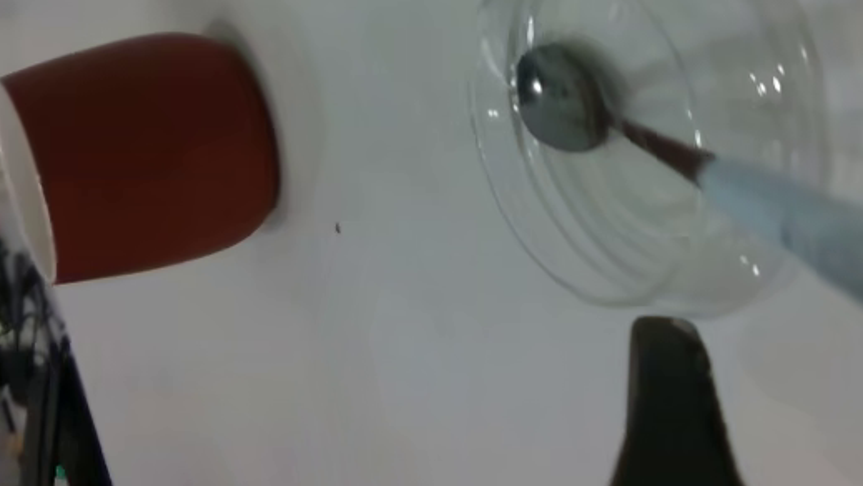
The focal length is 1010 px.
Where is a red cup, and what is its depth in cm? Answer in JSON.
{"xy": [137, 143], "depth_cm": 37.1}
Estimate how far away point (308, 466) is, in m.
0.459
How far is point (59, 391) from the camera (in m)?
1.395
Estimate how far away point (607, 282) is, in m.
0.248
